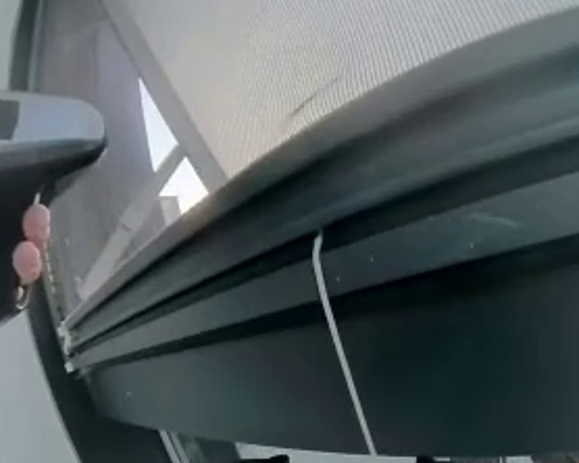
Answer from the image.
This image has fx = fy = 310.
- depth reading for the spot at pixel (502, 384): 8 cm
- depth reading for the spot at pixel (477, 424): 8 cm
- depth reading for the spot at pixel (269, 134): 53 cm
